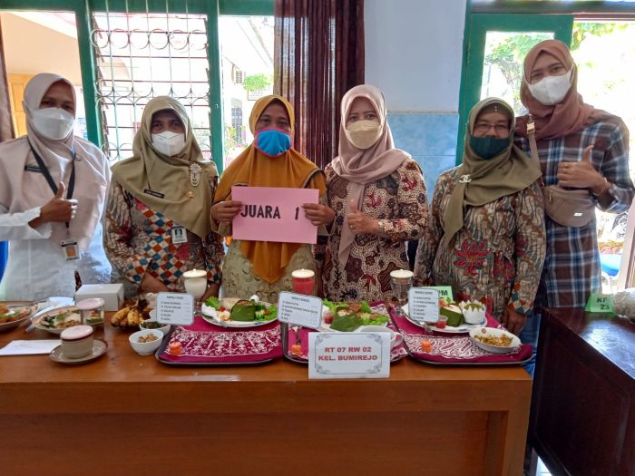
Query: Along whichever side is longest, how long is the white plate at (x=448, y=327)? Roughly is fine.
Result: 0.2 m
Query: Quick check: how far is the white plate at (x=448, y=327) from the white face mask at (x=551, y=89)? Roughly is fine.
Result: 1.0 m
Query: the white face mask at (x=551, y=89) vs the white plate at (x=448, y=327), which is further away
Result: The white face mask
